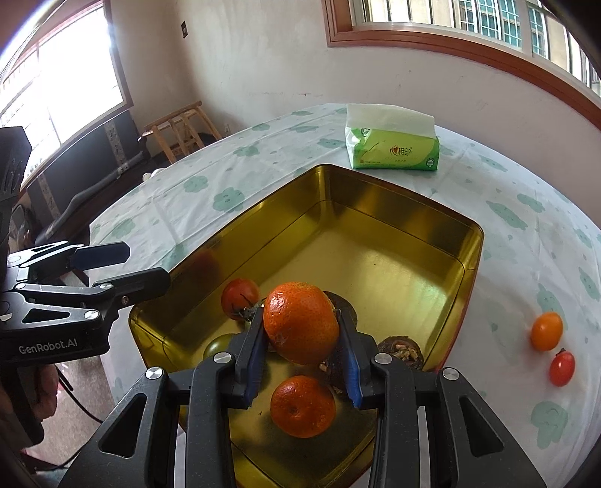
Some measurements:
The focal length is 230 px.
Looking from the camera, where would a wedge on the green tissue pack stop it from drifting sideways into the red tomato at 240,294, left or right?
Left
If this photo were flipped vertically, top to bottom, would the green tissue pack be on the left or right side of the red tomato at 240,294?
Right
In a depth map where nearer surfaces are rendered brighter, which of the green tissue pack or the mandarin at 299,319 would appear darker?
The green tissue pack
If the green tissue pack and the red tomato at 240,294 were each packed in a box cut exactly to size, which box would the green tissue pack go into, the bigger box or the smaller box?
The bigger box
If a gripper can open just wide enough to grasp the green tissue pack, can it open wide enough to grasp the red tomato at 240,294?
Yes
